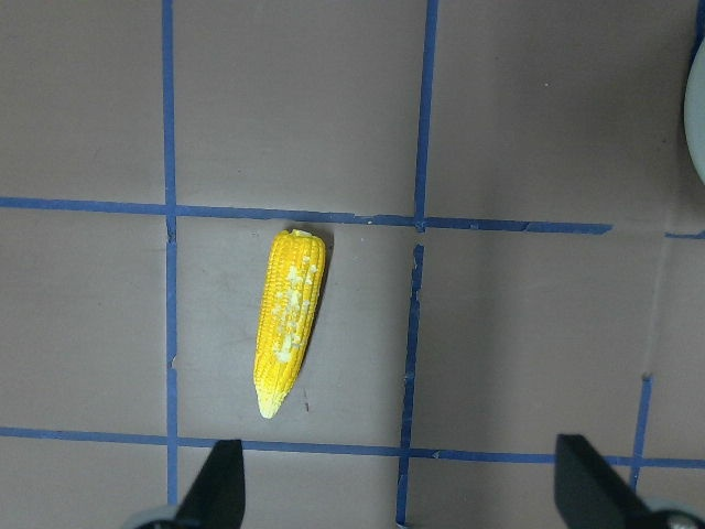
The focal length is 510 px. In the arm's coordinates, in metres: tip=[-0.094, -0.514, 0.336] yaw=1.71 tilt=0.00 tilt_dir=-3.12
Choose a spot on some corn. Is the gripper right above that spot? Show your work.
Corn: pixel (297, 254)
Going straight down, the gripper lands at: (370, 286)
Gap right in the picture: about -0.065 m
Gap up in the picture: about 0.037 m
Picture right, in the arm's axes = (cos(yaw), sin(yaw)) = (cos(1.71), sin(1.71)) = (-0.139, 0.990)
Picture up, in the arm's axes = (-sin(yaw), cos(yaw)) = (-0.990, -0.139)
Move = gap right * picture right + gap up * picture up = -0.065 * (-0.139, 0.990) + 0.037 * (-0.990, -0.139) = (-0.028, -0.069) m
Goal = tip + move = (-0.094, -0.514) + (-0.028, -0.069) = (-0.122, -0.583) m
Length of the move = sqrt((-0.028)^2 + (-0.069)^2) = 0.074 m
Lined up (within 0.02 m)? 0.074 >= 0.02, so no
